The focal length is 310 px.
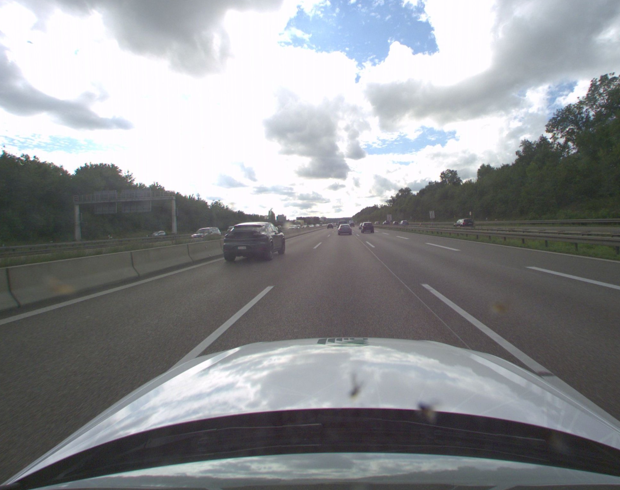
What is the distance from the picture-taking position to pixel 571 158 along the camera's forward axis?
119ft

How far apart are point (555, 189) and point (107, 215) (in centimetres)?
8280

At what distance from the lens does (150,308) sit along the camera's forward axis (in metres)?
6.19

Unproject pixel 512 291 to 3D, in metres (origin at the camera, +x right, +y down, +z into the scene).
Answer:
(4.15, 0.94, 6.02)

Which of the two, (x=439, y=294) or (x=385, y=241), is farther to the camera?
(x=385, y=241)

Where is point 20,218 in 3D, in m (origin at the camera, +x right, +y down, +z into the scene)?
(-44.43, -4.29, 52.59)

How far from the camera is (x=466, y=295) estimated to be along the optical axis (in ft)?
19.3

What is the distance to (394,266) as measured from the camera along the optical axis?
10.0 m

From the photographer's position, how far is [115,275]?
9.38 meters

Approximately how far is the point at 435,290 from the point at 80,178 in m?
74.5

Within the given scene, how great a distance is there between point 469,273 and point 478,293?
245 cm

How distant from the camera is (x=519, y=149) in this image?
63.1 m

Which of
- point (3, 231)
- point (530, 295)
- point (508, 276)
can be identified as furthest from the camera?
point (3, 231)

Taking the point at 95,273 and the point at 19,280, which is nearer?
the point at 19,280

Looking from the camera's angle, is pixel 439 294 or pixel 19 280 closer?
pixel 439 294

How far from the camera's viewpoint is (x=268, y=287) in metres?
7.67

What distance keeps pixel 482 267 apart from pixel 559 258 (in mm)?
4022

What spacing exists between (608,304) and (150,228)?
90.0 meters

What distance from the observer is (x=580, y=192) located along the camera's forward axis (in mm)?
34138

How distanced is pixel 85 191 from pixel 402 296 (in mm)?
76455

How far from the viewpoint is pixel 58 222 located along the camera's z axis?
5570 cm

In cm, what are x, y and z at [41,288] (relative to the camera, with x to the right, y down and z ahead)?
(-569, 88, 735)

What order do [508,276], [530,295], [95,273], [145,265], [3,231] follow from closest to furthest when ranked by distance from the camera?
[530,295] < [508,276] < [95,273] < [145,265] < [3,231]
